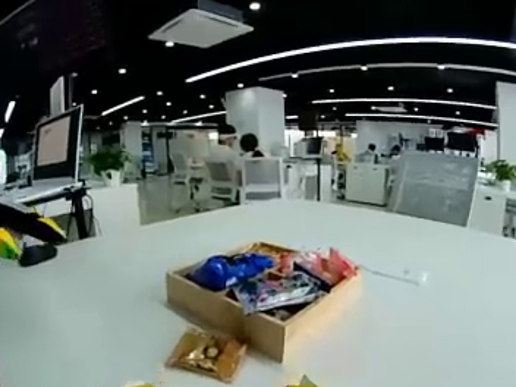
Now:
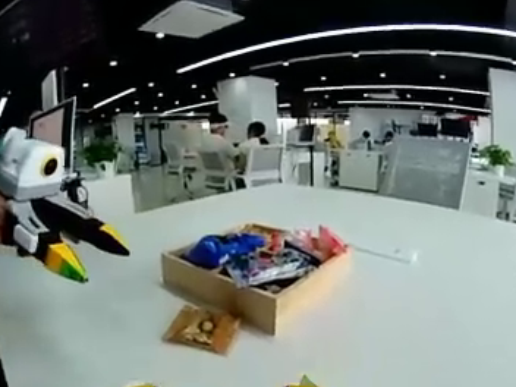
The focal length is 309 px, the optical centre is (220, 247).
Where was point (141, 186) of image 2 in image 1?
[147, 196]
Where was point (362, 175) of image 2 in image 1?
[369, 188]
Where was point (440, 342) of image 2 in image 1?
[450, 370]
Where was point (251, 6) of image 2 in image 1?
[260, 17]
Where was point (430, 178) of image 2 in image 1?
[436, 193]
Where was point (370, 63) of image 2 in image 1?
[378, 76]
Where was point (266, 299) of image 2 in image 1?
[274, 326]
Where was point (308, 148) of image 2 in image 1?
[315, 161]
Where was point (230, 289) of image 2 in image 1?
[237, 313]
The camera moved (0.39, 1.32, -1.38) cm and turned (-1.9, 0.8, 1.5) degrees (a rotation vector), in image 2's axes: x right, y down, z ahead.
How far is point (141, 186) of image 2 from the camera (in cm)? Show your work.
Same point in image 1: (147, 196)
Lens distortion: small
With the camera's turn undone = (147, 196) rotated by (1.9, -0.8, -1.5) degrees = (141, 187)
Shift in y = 187 - 186 = 1 px, too small to triangulate
Estimated depth: about 484.5 cm
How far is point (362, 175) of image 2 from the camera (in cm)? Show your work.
Same point in image 1: (369, 188)
Lens distortion: too large to triangulate
Estimated depth: about 488.7 cm
